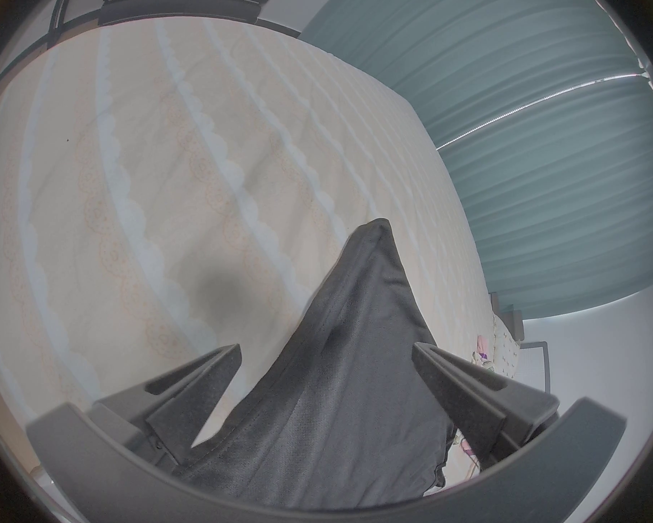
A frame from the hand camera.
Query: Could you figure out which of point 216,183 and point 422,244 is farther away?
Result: point 422,244
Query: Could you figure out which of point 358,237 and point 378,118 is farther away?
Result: point 378,118
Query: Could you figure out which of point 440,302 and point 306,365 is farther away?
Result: point 440,302
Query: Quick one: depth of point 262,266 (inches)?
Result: approx. 5.2 inches
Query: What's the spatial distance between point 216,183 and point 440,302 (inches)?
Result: approx. 16.2 inches
